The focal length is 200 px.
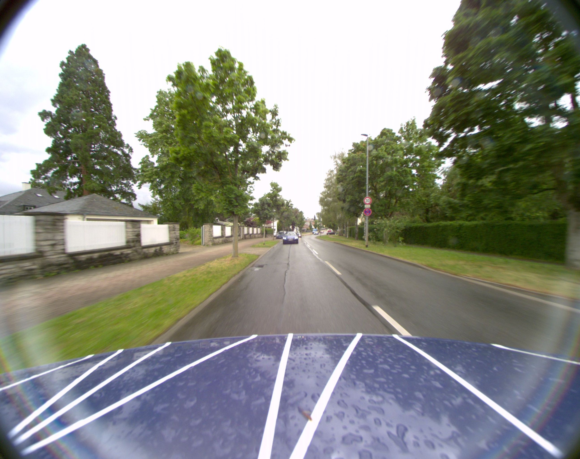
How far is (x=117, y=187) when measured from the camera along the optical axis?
31.4m

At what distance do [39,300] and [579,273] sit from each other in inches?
595

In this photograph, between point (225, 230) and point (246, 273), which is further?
point (225, 230)

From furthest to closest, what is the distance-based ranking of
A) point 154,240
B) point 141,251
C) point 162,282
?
point 154,240
point 141,251
point 162,282

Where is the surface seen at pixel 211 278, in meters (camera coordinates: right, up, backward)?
(-2.65, -1.56, -6.76)

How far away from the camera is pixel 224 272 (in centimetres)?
770

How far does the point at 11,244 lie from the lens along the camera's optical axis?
551cm

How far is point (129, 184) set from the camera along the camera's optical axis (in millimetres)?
27982

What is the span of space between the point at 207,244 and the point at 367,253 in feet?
43.9

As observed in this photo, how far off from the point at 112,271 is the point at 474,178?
45.1 ft

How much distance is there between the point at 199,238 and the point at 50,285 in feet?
50.2

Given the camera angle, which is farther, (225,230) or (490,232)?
(225,230)

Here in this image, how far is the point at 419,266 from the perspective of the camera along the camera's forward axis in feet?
27.7

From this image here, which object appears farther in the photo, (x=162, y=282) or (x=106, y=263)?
(x=106, y=263)

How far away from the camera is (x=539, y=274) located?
23.2ft

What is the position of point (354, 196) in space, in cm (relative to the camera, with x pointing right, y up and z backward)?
(608, 342, -1966)

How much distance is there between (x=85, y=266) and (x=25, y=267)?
1.61 metres

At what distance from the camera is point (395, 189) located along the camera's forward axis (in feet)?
56.2

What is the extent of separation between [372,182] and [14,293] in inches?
791

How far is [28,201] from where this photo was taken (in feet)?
90.3

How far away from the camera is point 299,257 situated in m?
12.5

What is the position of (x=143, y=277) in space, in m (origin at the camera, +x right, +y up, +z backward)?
(-4.92, -1.52, -6.77)

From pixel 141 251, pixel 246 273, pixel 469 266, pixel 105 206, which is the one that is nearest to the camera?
pixel 246 273
